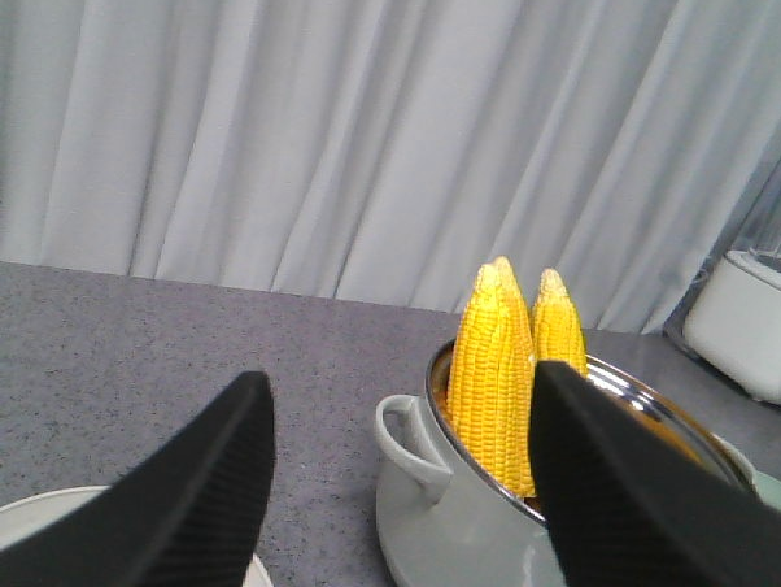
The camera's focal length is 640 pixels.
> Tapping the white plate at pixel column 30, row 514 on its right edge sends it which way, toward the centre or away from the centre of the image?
Away from the centre
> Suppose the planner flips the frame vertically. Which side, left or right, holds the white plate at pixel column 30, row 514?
Left
